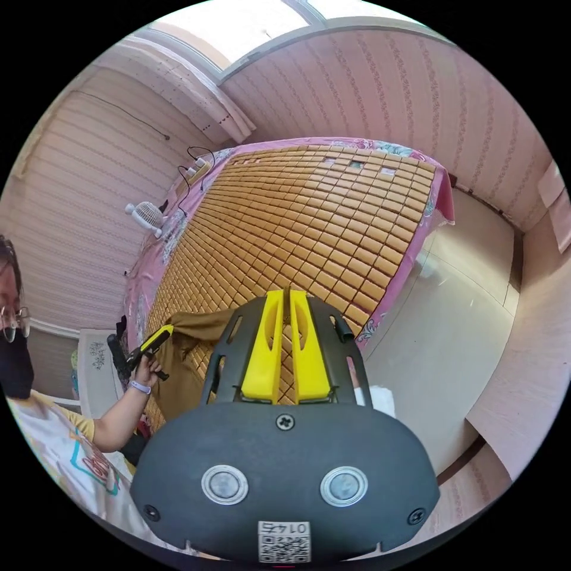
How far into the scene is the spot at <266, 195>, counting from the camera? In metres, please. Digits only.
0.383
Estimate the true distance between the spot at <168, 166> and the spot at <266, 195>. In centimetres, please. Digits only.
138.2
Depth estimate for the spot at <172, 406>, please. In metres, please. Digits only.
0.401
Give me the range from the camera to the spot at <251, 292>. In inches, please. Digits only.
13.3
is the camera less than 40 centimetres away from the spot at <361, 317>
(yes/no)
yes
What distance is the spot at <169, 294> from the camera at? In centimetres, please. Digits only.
54.5
